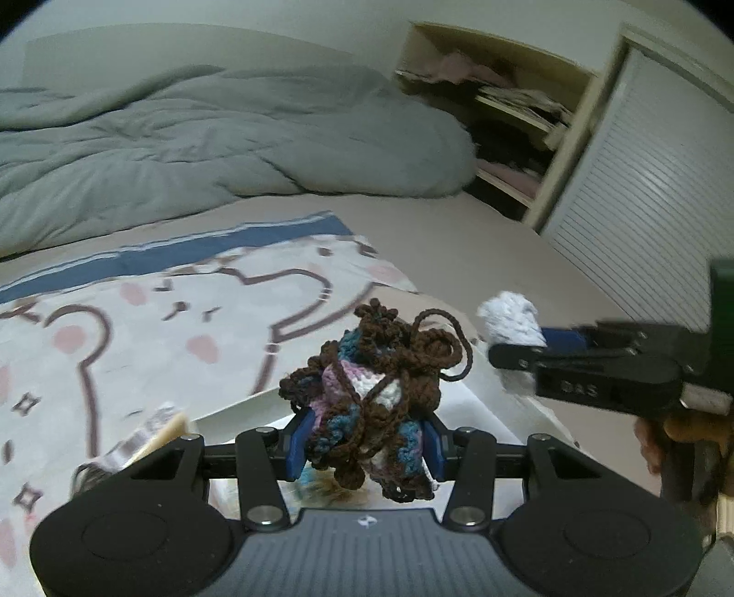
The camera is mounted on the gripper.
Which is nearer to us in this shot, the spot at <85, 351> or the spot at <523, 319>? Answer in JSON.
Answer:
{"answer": "spot at <523, 319>"}
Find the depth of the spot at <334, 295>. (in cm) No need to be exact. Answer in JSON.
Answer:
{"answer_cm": 47}
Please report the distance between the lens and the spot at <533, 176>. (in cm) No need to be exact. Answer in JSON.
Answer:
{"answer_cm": 103}
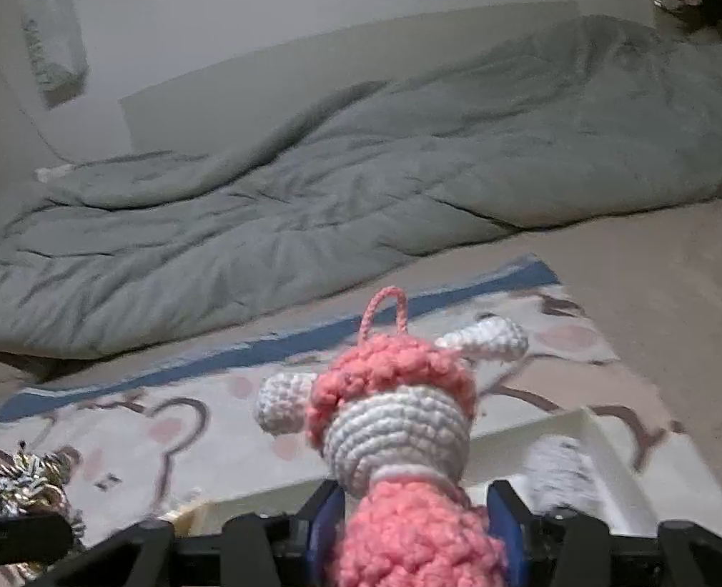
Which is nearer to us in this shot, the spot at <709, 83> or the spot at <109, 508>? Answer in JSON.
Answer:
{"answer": "spot at <109, 508>"}
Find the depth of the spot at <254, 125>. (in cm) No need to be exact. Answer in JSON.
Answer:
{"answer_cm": 125}
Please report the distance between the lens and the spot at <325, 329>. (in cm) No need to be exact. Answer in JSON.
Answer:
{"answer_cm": 71}
